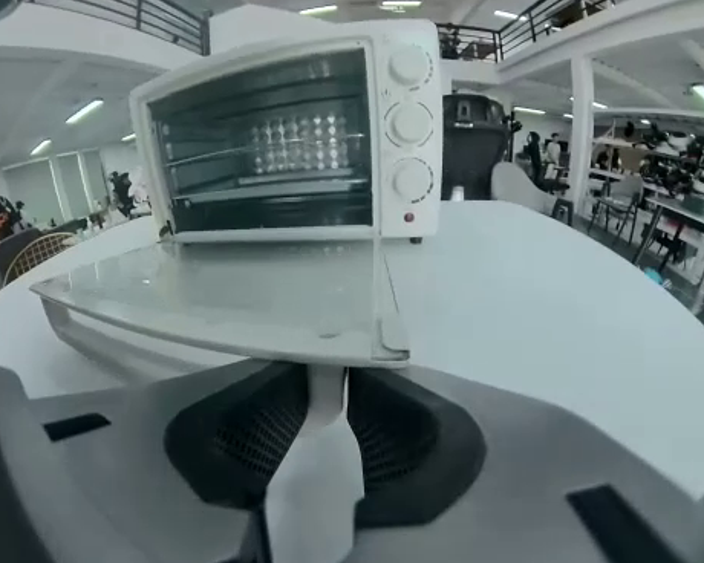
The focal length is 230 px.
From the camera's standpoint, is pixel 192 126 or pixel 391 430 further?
pixel 192 126

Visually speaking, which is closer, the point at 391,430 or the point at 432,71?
the point at 391,430

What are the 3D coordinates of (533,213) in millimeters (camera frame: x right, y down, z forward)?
(411, -135, 436)

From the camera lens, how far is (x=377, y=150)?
0.236 metres

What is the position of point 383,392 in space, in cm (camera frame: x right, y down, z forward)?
(1.2, 4.1, 8.4)

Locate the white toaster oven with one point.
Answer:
(282, 141)

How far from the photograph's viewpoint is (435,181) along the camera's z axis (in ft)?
0.826

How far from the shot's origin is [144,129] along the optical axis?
211 millimetres

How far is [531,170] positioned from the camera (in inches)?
113.71

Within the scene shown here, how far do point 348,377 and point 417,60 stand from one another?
0.289 meters

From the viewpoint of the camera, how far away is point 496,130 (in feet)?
3.184

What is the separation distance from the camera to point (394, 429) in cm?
8.3

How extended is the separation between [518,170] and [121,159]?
6.634 metres

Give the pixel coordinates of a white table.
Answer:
[573, 308]

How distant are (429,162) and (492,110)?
48.80 inches

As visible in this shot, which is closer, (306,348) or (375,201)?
(306,348)

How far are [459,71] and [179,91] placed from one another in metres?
5.413

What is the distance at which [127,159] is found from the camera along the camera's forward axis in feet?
10.594

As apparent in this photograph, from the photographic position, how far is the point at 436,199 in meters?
0.266
